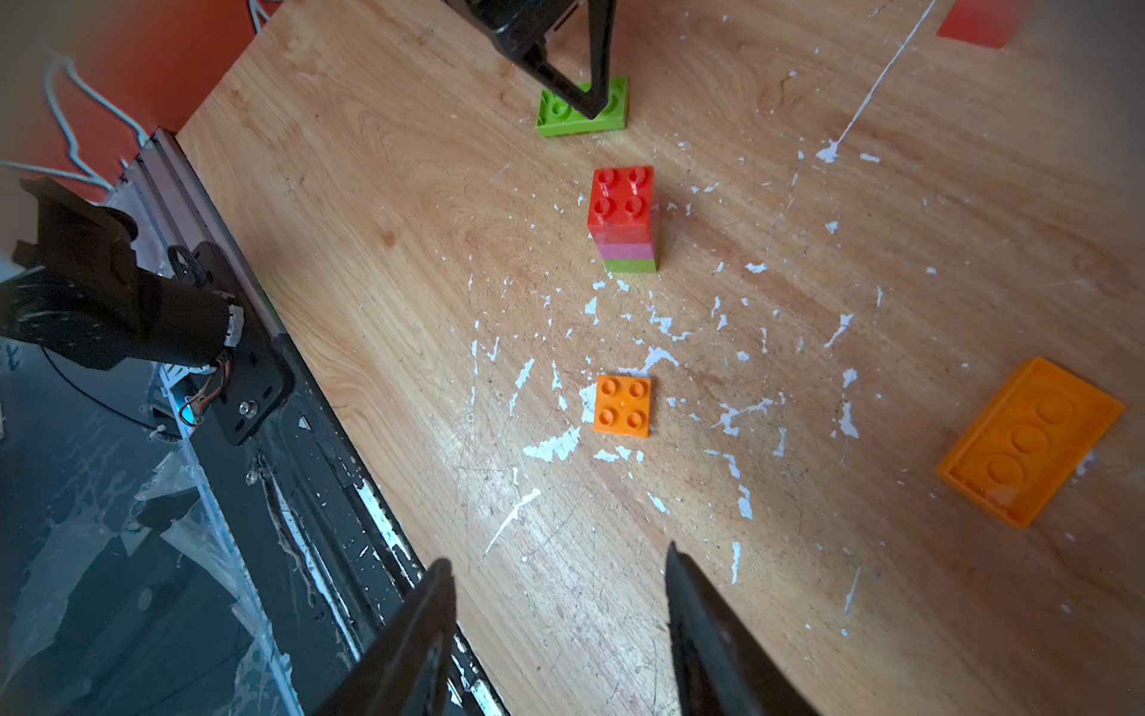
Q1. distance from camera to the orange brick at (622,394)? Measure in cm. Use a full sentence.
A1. The orange brick at (622,394) lies at roughly 23.5 cm from the camera.

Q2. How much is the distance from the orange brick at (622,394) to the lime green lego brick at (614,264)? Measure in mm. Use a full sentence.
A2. The distance separating the orange brick at (622,394) and the lime green lego brick at (614,264) is roughly 75 mm.

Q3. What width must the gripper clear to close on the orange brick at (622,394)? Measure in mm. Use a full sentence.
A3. For the orange brick at (622,394), the width is 31 mm.

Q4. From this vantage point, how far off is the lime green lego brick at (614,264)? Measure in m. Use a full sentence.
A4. The lime green lego brick at (614,264) sits 0.250 m from the camera.

